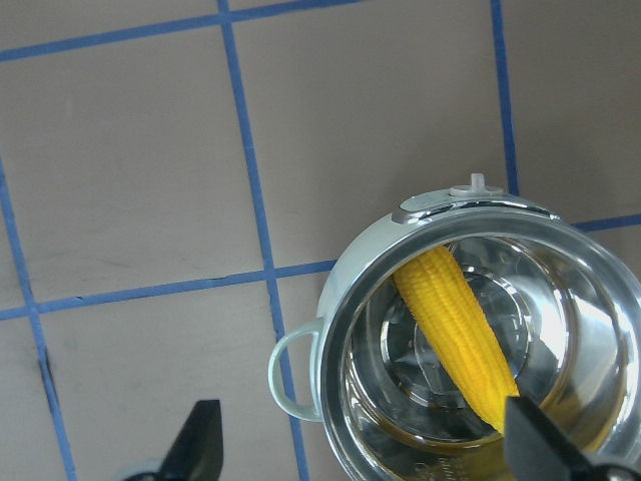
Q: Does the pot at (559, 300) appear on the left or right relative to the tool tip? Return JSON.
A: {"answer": "right"}
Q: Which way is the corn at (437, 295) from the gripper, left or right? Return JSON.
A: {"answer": "right"}
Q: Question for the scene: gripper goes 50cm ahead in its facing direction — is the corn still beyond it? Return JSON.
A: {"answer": false}
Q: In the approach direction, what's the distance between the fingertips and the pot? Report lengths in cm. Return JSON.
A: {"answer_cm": 23.1}
